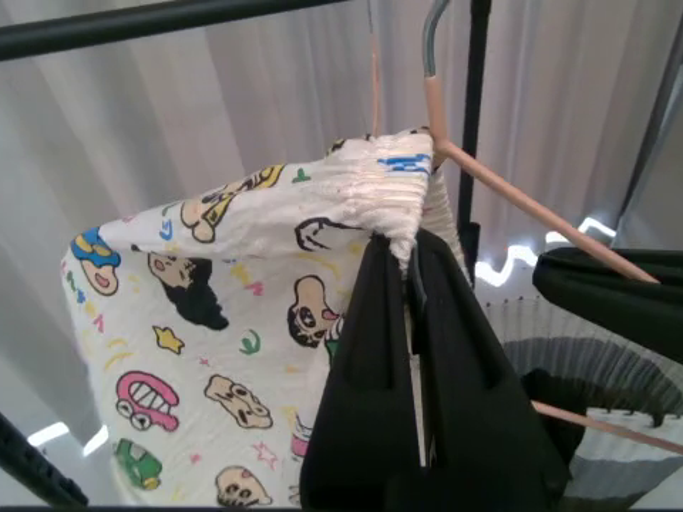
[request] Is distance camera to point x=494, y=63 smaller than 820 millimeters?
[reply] no
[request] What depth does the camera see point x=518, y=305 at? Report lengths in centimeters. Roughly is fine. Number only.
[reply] 100
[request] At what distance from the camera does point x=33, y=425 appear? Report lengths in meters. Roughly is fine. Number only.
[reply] 1.23
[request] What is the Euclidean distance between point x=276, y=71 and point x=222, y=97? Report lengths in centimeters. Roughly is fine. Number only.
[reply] 13
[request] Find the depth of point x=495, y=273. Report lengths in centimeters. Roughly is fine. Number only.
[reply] 163
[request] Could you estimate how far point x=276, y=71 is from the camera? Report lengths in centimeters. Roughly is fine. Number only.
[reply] 99
